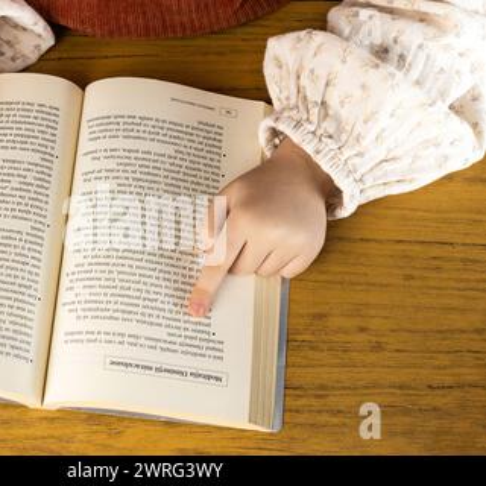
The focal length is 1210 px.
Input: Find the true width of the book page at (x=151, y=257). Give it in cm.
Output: roughly 11.5 centimetres
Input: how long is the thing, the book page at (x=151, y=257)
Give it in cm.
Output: roughly 20.0 centimetres
